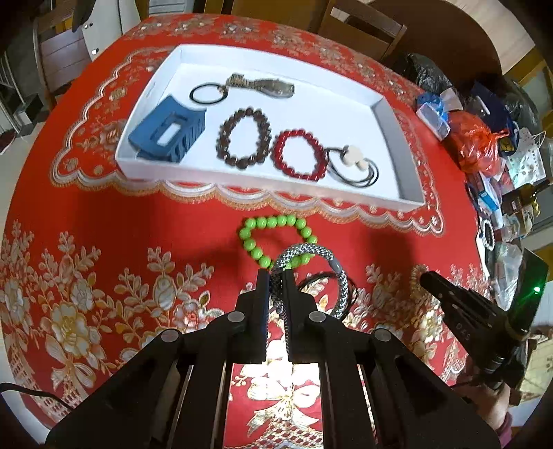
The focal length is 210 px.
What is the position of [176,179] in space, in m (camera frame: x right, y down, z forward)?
(-0.085, -0.040, 0.168)

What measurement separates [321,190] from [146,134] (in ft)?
0.545

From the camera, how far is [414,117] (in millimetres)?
374

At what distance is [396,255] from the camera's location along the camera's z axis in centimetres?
22.2

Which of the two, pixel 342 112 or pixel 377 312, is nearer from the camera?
pixel 377 312

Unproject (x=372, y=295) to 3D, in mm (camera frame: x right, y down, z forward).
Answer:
(103, 73, 196)

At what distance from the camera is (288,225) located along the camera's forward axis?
7.46 inches

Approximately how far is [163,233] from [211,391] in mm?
143

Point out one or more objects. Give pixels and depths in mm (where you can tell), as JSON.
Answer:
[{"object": "silver woven bracelet", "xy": [308, 250]}, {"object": "thin black bracelet", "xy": [316, 277]}, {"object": "green bead bracelet", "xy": [277, 238]}, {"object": "red bead bracelet", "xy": [299, 154]}, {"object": "brown bead bracelet", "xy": [243, 139]}, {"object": "blue clip", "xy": [168, 129], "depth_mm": 182}]

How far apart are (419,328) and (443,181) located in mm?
294

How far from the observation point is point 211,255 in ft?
0.540

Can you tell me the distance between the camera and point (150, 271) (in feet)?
0.477

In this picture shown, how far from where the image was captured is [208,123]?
0.646 ft

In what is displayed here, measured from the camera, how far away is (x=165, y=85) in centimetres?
19.4

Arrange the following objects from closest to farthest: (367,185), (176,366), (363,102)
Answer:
(176,366)
(367,185)
(363,102)

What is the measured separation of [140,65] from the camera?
20.2 centimetres

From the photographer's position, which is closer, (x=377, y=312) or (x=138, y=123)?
(x=138, y=123)

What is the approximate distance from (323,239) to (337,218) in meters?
0.030
